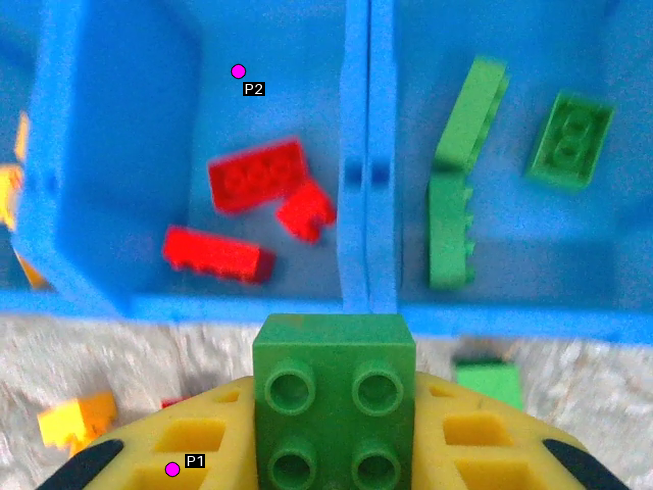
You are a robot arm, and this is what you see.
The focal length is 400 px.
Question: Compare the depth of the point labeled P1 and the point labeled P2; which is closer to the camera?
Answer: The point labeled P1.

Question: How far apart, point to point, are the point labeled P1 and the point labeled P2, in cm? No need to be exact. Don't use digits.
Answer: Twenty-nine centimetres.

